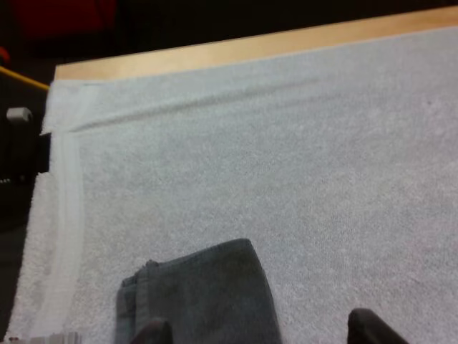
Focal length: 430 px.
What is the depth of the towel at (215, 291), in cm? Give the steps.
Real size ≈ 14.3 cm
Endpoints: (118, 291), (270, 291)
Apparent size = 270 - 118 = 152 px
Distance from the camera = focal length × real size / apparent size = 430 × 14.3 / 152 = 40.5 cm
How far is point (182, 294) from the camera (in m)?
0.399
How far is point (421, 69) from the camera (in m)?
0.517
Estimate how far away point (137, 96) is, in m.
0.526
